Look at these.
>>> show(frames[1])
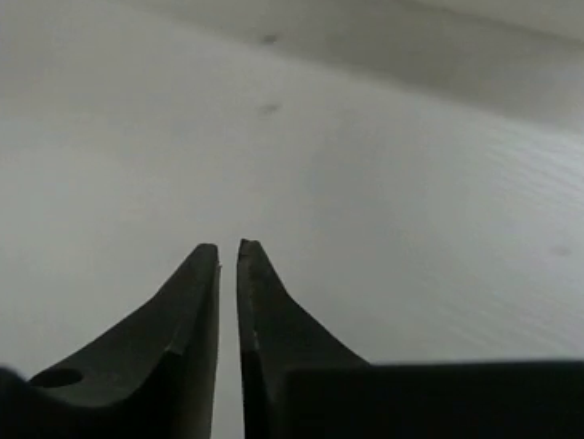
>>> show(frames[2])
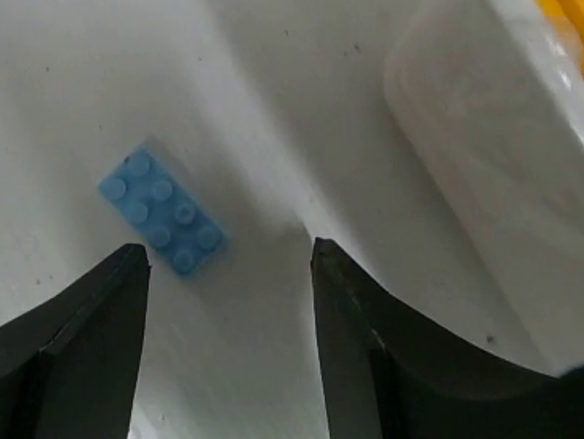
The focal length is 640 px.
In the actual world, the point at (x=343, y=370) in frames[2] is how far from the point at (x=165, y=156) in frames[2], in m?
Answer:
0.073 m
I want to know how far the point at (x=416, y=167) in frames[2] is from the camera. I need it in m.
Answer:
0.157 m
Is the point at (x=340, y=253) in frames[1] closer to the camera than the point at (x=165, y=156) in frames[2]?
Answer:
nope
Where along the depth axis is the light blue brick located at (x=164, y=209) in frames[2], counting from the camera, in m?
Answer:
0.151 m
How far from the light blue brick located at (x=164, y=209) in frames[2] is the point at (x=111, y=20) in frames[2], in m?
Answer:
0.047 m
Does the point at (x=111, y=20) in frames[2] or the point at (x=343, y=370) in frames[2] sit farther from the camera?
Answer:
the point at (x=111, y=20) in frames[2]
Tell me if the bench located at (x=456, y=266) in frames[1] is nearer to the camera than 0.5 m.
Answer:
yep
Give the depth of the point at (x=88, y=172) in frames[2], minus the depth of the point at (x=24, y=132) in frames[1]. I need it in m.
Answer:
-0.106 m
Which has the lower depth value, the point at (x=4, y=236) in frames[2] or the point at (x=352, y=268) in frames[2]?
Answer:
the point at (x=352, y=268) in frames[2]
